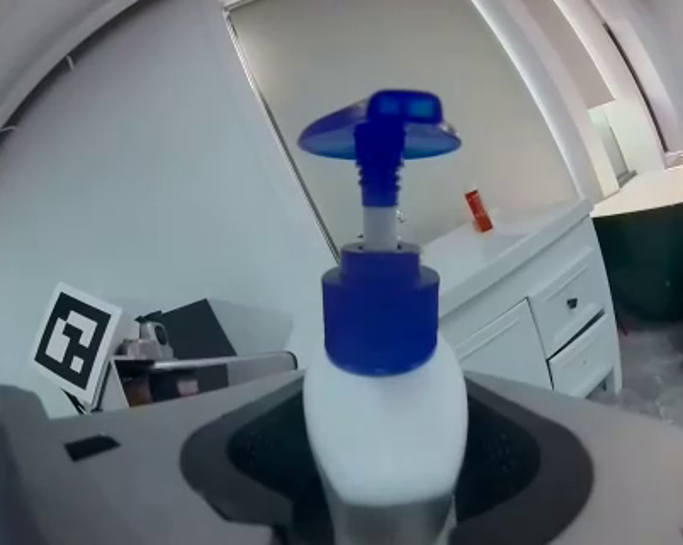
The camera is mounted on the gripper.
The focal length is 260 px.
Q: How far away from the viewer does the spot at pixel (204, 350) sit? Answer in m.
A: 0.871
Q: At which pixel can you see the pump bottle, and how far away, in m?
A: (379, 410), 0.074 m
